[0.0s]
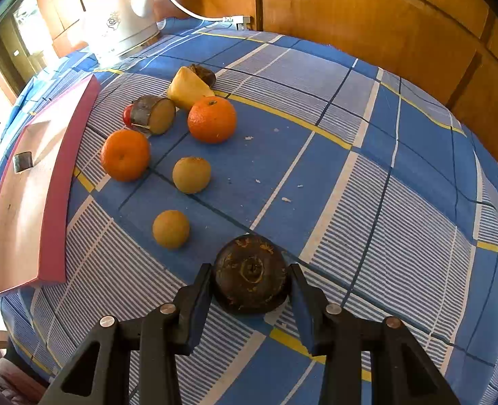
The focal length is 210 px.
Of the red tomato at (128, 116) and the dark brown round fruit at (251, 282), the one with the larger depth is the red tomato.
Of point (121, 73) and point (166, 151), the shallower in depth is point (166, 151).
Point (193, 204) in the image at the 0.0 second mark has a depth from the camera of 14 cm.
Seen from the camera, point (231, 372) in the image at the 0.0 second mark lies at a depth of 9 cm.
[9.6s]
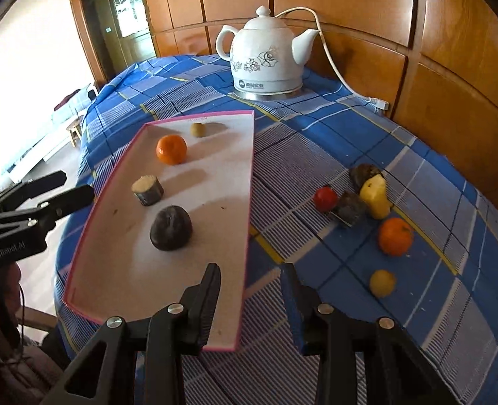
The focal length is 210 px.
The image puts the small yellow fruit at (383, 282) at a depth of 15 cm.
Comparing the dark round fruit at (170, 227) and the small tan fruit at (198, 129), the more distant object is the small tan fruit.
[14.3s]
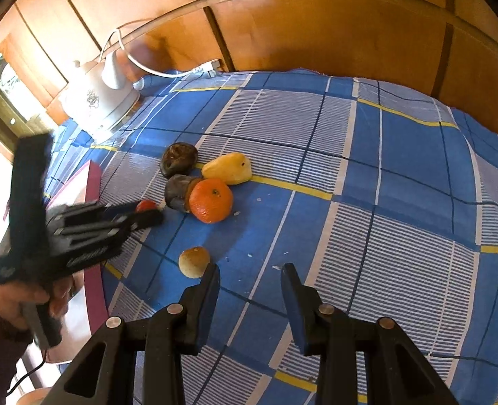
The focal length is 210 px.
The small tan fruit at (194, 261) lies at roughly 16 cm from the camera.
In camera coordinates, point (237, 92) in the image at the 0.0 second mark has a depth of 20 cm.
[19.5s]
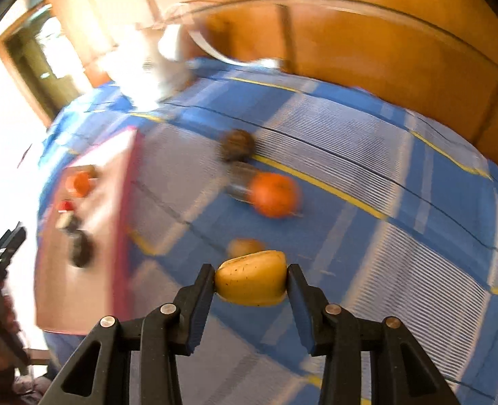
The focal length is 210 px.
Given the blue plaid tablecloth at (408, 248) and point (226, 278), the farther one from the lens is the blue plaid tablecloth at (408, 248).
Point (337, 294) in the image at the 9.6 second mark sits 16 cm from the camera.
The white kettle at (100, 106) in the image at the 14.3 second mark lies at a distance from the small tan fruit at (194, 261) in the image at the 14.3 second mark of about 37 cm.
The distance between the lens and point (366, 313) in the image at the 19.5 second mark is 13 cm.
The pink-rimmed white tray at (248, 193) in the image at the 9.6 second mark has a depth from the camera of 23 cm.
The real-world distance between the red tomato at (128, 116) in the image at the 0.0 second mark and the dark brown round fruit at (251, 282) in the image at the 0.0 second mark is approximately 18 cm.
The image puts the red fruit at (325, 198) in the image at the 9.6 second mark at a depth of 20 cm.
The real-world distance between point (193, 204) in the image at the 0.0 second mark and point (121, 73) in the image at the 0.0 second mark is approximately 29 cm.
